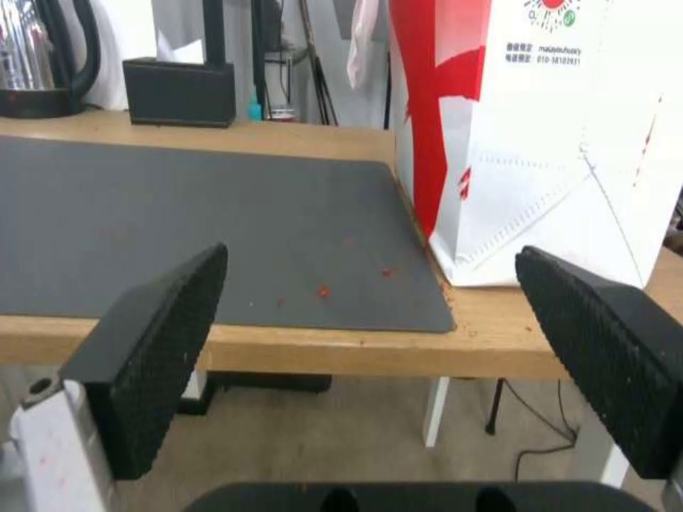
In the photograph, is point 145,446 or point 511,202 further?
point 511,202

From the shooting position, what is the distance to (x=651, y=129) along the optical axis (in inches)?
10.96

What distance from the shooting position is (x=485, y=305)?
1.009 ft

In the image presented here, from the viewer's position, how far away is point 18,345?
0.246 m

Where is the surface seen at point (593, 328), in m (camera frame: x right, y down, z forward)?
(0.064, 0.014, 0.086)

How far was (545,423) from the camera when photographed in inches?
53.63

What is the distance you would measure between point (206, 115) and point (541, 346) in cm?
73.0

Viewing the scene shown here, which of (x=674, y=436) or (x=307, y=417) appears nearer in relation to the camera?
(x=674, y=436)

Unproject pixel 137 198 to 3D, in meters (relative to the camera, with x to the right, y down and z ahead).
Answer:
(-0.260, -0.054, 0.437)

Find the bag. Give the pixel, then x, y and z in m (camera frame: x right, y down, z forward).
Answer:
(541, 143), at (0.165, -0.069, 0.284)

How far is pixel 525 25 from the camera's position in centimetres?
26.0

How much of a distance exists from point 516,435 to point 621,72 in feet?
4.250

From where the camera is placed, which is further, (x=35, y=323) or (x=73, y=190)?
(x=73, y=190)

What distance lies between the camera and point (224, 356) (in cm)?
25.6

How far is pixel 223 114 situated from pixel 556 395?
156.4cm

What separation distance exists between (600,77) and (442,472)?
1123mm

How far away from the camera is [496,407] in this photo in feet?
4.307

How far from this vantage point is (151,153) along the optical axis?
0.589m
